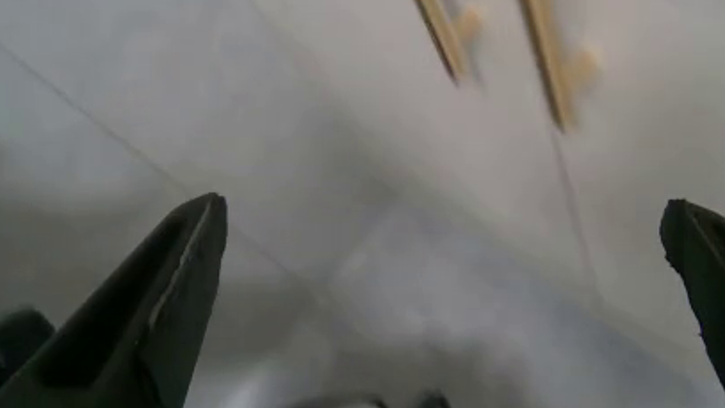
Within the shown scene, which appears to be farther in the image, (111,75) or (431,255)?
(431,255)

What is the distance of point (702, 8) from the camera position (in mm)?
234

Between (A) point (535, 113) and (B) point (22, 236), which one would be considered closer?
(A) point (535, 113)

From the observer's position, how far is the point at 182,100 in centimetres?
68.5

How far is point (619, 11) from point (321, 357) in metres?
0.790

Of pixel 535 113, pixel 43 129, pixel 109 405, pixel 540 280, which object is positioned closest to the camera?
pixel 109 405

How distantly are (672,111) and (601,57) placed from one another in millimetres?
48

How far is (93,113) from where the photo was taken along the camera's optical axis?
2.080 feet

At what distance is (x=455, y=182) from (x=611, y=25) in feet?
1.347

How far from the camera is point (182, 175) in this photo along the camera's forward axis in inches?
29.24

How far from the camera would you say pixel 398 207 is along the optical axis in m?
1.030

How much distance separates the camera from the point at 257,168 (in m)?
0.805

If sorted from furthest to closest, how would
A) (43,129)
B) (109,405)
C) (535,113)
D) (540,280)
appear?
(540,280) → (43,129) → (535,113) → (109,405)

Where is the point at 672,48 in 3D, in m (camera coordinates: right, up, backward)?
(0.146, 0.073, -0.267)

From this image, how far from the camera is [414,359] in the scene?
2.912 feet

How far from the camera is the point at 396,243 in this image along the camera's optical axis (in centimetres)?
100.7

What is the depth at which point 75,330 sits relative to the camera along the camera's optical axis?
0.088m

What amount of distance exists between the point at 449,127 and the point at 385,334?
478 mm

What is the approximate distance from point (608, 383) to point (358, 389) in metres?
0.370

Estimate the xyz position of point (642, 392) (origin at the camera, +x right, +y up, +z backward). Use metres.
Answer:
(0.364, -0.246, -0.726)

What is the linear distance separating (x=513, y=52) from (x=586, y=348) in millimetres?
557

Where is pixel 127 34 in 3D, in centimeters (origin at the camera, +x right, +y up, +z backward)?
(-23.4, 17.0, -61.2)
